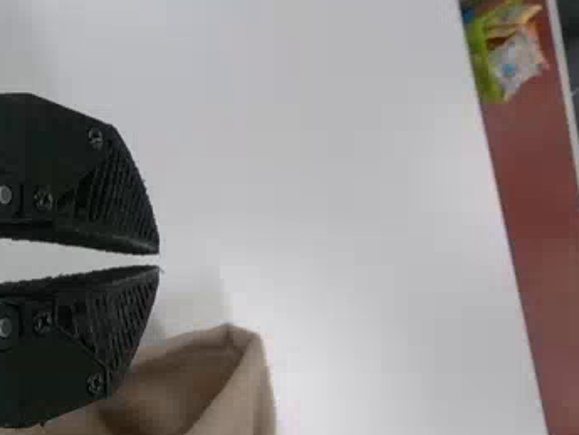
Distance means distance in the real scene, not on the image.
Pixel [415, 51] and pixel [529, 281] sit about 226 cm from each other.
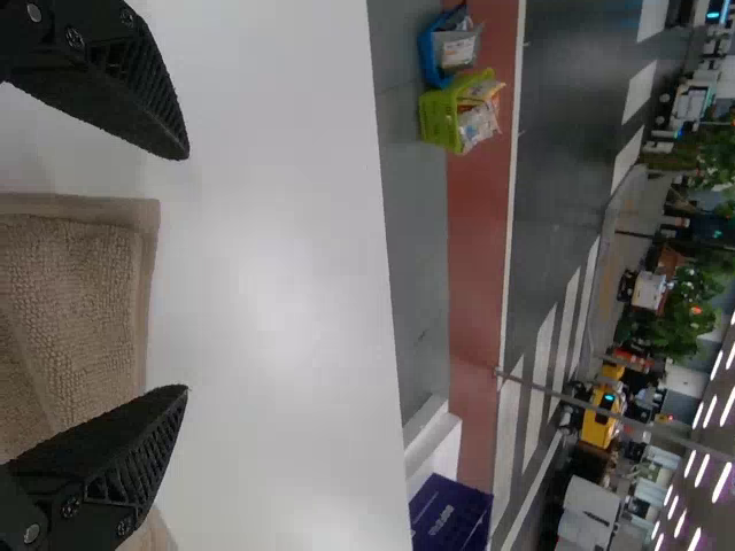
Pixel [533, 91] and pixel [564, 75] sit about 66 cm from each other.
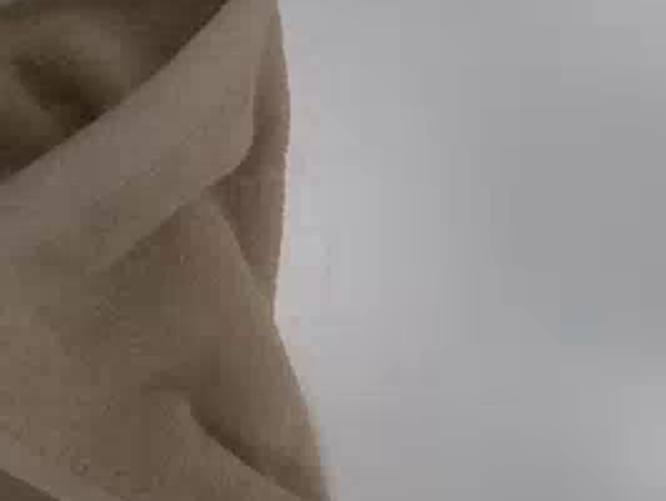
Pixel [444, 371] and pixel [274, 201] sit about 18 cm from each other.
